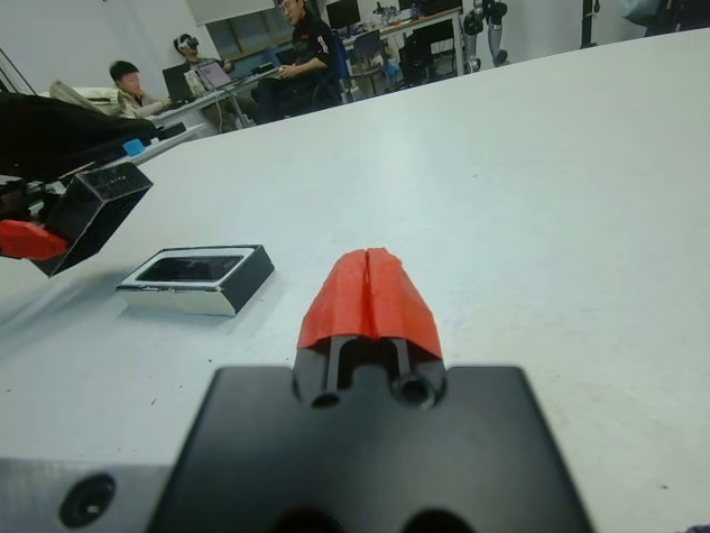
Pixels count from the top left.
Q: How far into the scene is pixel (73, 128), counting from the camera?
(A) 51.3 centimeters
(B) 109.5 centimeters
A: (B) 109.5 centimeters
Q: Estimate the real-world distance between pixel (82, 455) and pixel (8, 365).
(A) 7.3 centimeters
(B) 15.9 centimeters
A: (B) 15.9 centimeters
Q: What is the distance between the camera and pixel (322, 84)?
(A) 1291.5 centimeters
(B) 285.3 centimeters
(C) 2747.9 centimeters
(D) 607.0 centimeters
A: (B) 285.3 centimeters
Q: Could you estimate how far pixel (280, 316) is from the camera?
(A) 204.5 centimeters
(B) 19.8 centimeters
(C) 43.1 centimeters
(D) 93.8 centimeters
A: (B) 19.8 centimeters
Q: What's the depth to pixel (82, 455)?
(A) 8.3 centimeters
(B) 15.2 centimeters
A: (B) 15.2 centimeters
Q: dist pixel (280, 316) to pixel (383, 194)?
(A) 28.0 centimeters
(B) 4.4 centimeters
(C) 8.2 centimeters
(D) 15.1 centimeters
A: (D) 15.1 centimeters
